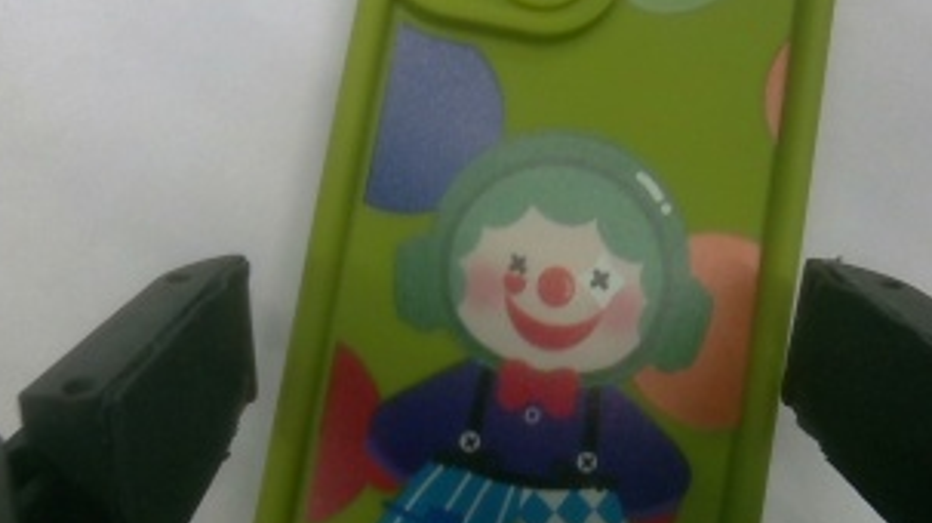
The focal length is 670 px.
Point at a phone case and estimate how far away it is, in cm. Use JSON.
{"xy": [518, 453], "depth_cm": 8.9}
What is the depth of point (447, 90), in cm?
9.1
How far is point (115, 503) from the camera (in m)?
0.060
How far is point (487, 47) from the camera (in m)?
0.091
